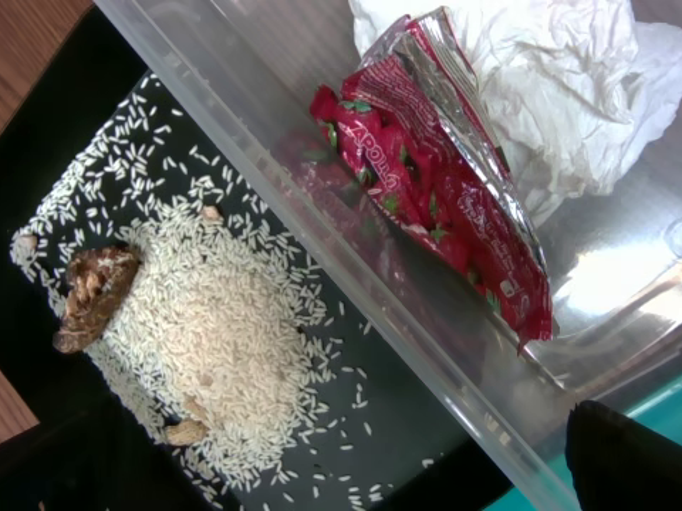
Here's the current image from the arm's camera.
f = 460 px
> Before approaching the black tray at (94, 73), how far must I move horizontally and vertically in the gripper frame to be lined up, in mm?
Move 126 millimeters to the left and 54 millimeters up.
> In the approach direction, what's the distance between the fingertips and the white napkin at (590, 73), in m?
Roughly 0.105 meters.
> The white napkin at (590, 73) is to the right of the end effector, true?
Yes.
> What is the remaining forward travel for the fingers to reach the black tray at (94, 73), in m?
Estimated 0.173 meters.
